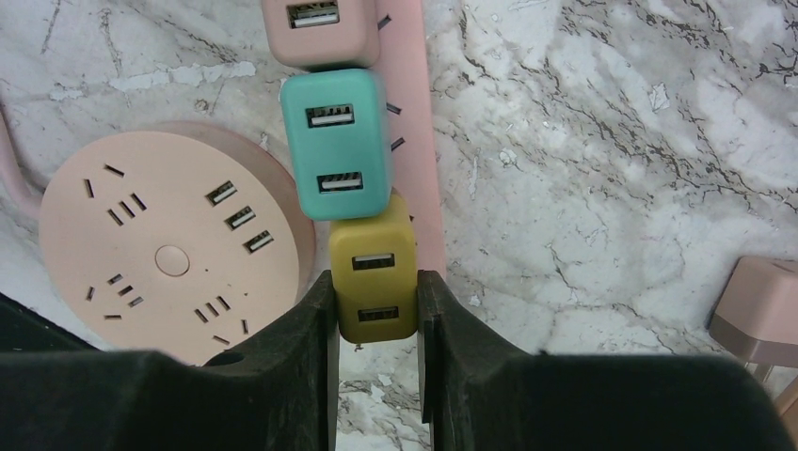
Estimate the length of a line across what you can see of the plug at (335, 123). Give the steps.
Physical size ≈ 3.9 cm
Endpoints: (329, 71), (347, 218)
Size in the image = √((347 − 329)² + (218 − 71)²) = 148 px
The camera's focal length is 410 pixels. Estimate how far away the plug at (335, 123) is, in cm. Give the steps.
Distance from the camera = focal length × physical size ÷ size in the image = 410 × 3.9 ÷ 148 = 10.8 cm
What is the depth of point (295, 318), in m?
0.098
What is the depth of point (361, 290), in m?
0.124
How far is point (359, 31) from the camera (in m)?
0.100
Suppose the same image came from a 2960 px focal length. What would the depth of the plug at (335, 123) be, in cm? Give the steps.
Distance from the camera = focal length × physical size ÷ size in the image = 2960 × 3.9 ÷ 148 = 78.0 cm
